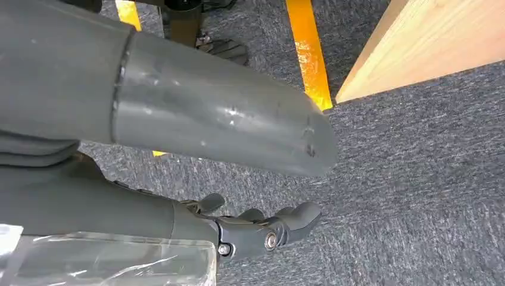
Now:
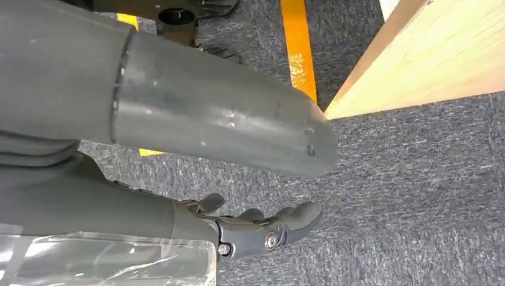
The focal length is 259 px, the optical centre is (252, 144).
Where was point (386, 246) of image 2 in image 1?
[412, 227]
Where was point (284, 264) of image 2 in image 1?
[307, 253]
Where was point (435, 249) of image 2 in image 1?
[465, 227]
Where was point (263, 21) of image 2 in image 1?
[266, 8]
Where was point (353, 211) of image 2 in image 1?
[375, 194]
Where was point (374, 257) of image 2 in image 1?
[401, 239]
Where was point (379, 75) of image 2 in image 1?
[404, 30]
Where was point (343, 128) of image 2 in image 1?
[358, 110]
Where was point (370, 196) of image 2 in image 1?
[392, 177]
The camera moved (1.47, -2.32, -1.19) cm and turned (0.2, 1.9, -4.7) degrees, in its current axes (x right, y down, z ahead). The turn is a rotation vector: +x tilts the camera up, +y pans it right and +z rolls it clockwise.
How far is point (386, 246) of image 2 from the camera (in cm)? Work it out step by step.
Match in image 1: (412, 227)
Lens distortion: small
With the camera's turn undone = (412, 227) rotated by (-0.2, -1.9, 4.7) degrees = (393, 239)
Parallax in x = 393 - 386 = 7 px, too small to triangulate
Estimated depth ≈ 66.8 cm
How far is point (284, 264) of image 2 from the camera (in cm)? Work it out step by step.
Match in image 1: (307, 253)
Lens distortion: small
With the camera's turn undone = (307, 253) rotated by (-0.2, -1.9, 4.7) degrees = (289, 257)
Parallax in y = 257 - 264 = -7 px, too small to triangulate
Estimated depth ≈ 71.9 cm
